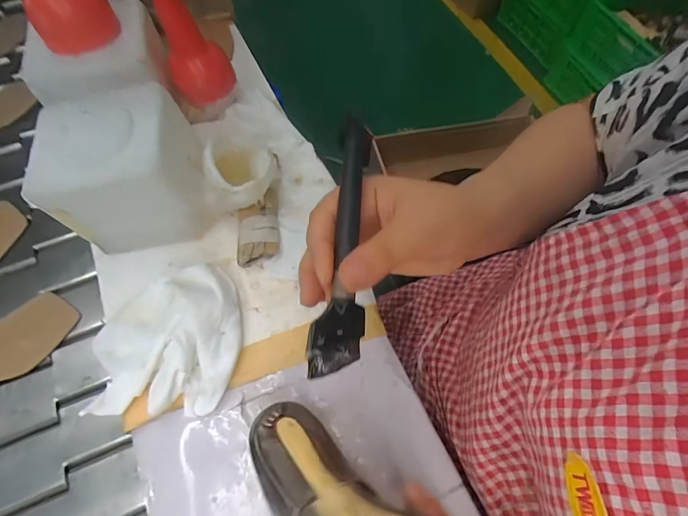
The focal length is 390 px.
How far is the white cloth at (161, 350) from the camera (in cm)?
34.7
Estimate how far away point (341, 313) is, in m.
0.21
